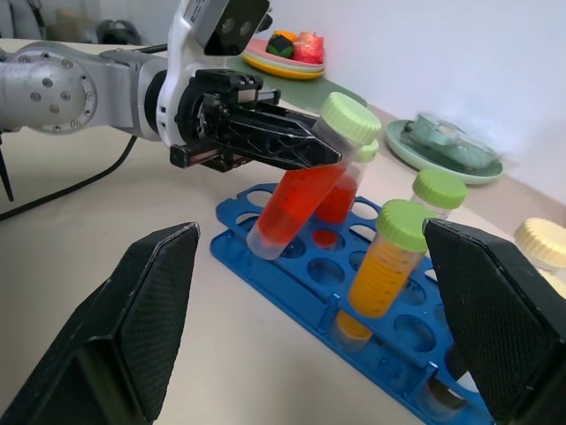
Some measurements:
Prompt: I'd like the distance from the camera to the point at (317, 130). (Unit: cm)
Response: Roughly 18.8 centimeters from the viewpoint.

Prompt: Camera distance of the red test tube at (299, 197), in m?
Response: Its depth is about 0.213 meters.

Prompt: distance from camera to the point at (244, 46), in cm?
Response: I'd say 23.4 centimeters.

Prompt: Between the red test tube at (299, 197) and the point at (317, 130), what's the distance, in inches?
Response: roughly 1.7 inches

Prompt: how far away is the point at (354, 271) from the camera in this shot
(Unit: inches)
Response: Roughly 10.0 inches.

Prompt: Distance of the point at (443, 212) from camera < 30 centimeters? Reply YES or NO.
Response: YES

